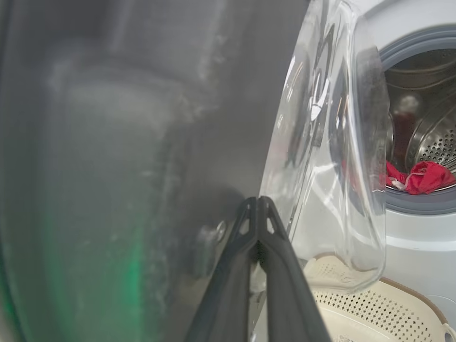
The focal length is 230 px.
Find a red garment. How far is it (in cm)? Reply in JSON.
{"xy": [431, 177], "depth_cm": 48.4}
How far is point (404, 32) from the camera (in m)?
0.359
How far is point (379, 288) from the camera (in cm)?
52.8
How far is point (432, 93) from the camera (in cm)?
62.5
